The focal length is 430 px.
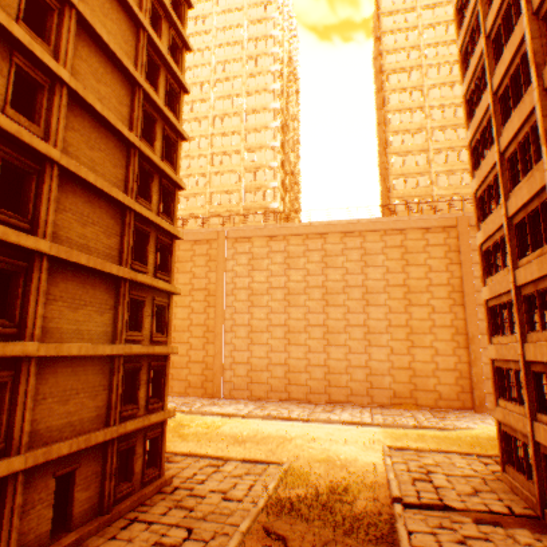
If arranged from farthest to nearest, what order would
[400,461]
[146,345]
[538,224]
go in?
[400,461] → [538,224] → [146,345]

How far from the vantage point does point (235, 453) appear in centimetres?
2746

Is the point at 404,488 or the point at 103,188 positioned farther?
the point at 404,488

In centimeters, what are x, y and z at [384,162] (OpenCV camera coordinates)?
(1522, -1568, 6135)

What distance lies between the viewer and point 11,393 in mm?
11787

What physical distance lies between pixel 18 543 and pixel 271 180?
51806 mm

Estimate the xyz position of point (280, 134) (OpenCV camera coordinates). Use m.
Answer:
(0.82, -20.47, 62.46)

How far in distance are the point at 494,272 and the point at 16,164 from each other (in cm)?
2151

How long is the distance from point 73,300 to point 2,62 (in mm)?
7750

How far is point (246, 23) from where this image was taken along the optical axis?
63.8m

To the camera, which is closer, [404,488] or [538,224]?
[404,488]

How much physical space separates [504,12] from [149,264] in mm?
19260

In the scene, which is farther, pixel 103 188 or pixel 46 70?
pixel 103 188

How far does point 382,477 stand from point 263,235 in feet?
98.2

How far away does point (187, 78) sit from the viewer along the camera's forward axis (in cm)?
6467

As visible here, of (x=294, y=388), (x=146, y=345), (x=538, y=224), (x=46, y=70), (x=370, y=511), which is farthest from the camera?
(x=294, y=388)

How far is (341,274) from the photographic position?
45744 mm

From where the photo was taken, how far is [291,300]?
46.2m

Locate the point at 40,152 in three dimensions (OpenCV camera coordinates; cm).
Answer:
(-723, -376, 1250)

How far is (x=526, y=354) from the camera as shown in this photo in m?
18.3

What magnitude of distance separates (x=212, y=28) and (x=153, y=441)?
6417cm

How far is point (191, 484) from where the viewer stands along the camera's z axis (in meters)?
20.8

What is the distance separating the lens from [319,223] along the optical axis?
46931mm
